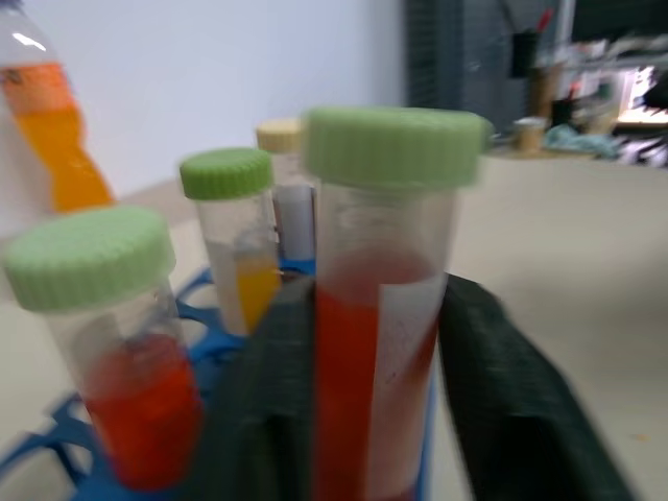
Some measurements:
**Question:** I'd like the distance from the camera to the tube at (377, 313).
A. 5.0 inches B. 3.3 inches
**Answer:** B

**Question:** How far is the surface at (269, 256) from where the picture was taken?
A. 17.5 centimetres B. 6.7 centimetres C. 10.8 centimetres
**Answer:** A

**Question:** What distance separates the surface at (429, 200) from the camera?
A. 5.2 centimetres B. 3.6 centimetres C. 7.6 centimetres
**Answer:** C

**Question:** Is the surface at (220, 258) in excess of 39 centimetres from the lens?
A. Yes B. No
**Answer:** B

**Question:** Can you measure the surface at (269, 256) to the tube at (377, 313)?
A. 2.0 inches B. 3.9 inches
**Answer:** B

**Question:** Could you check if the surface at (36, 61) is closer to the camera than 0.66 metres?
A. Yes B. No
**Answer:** A

